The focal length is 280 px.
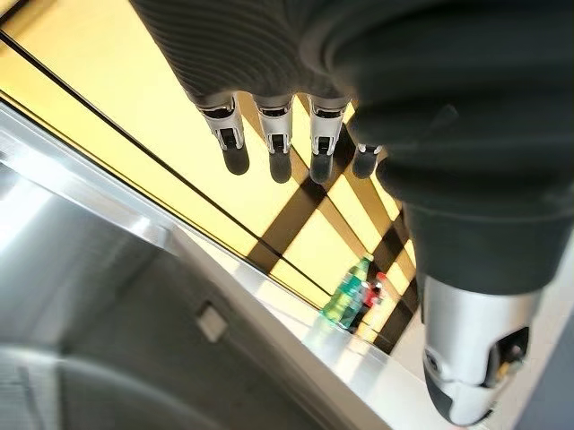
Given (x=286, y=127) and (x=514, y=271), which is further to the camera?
(x=286, y=127)

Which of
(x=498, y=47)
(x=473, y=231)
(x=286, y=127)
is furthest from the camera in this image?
(x=286, y=127)

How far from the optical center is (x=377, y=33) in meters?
0.05

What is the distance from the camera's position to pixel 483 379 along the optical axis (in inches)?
3.54

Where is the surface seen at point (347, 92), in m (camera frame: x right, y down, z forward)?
(0.013, -0.033, 0.067)

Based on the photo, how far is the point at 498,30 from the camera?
44 mm

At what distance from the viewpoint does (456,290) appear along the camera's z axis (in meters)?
0.08

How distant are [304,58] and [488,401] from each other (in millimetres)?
127

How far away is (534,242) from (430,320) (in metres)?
0.04

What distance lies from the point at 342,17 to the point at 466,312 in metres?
0.08

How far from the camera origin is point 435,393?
0.11 metres

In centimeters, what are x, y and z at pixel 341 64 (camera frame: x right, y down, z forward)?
(1.0, -3.6, 6.0)

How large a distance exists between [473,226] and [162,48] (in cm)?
9.3

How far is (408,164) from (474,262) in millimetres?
30

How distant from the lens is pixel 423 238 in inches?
2.96

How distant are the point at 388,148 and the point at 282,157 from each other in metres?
0.11

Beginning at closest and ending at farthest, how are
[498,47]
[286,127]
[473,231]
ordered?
[498,47] < [473,231] < [286,127]

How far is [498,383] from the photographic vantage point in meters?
0.09

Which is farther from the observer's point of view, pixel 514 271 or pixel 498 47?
pixel 514 271

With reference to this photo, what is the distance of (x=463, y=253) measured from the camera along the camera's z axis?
2.75 inches

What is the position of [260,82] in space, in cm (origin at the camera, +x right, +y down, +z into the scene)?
(-1.0, -4.3, 8.1)

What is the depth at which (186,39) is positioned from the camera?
7.1 centimetres
